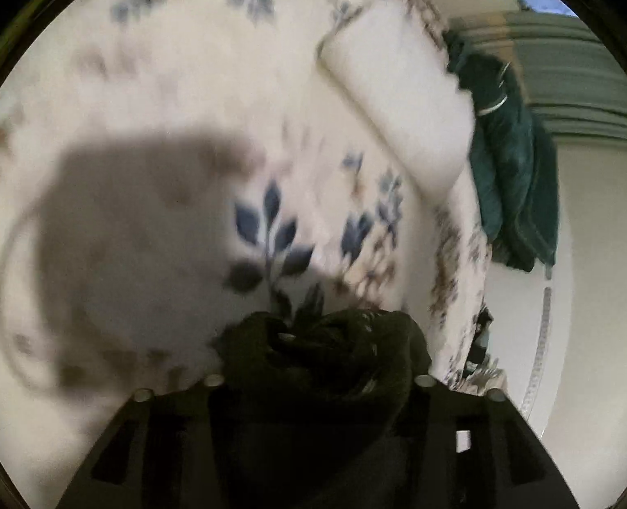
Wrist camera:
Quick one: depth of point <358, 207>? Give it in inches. The depth is 8.4 in.
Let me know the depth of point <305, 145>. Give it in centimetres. Roughly 16.9 cm.
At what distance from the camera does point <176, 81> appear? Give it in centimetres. Point <176, 81> sits about 10.0 cm away.
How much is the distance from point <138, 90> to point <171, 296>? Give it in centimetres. My estimate is 11.3 cm.
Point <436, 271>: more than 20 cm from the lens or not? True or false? True
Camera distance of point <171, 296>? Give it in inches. The camera is 4.4 in from point <171, 296>.
